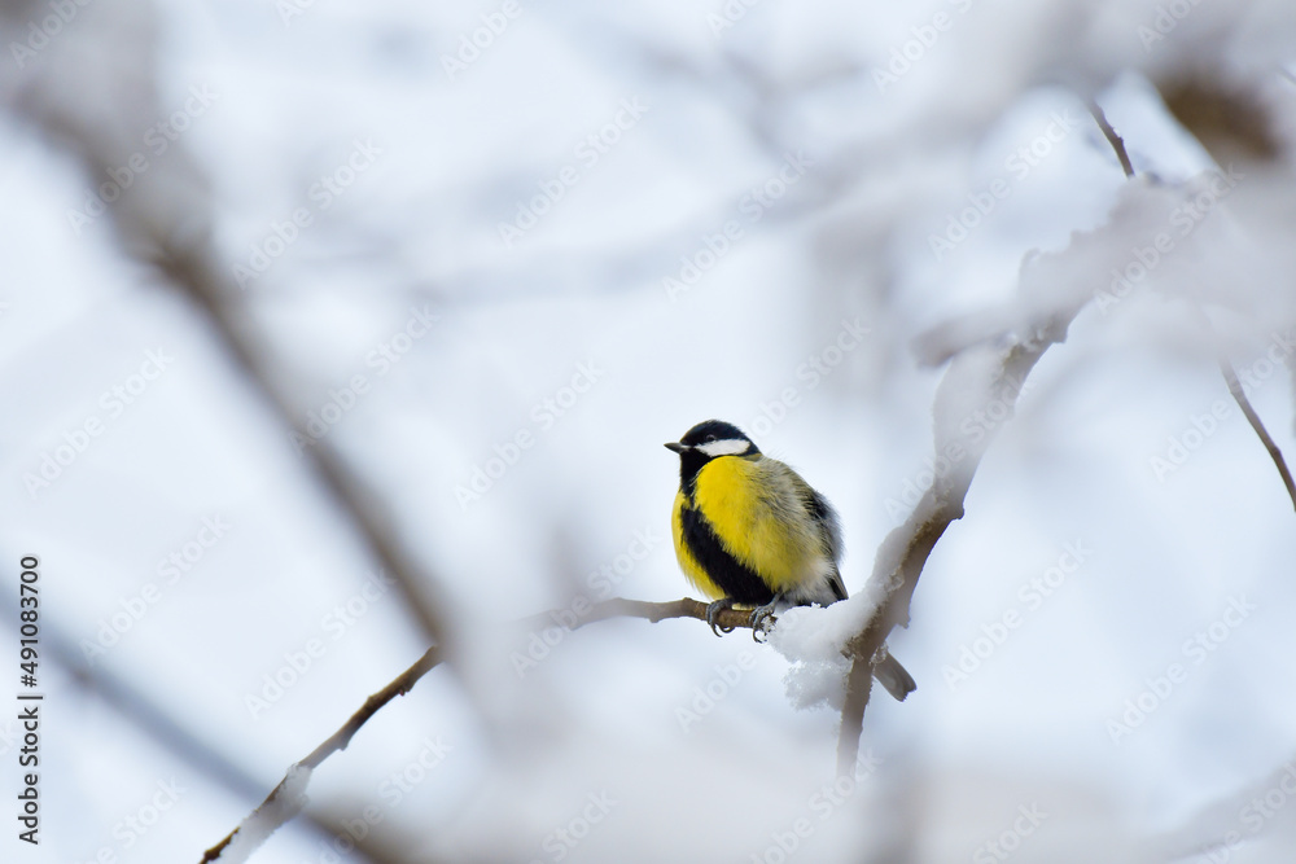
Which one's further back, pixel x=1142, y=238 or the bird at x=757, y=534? bird at x=757, y=534
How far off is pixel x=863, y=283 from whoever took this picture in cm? 32.0
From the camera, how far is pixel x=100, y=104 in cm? 32.6
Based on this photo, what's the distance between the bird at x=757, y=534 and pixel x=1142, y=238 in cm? 26.9
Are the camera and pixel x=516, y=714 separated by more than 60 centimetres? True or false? false
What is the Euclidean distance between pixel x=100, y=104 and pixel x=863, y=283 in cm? 18.2
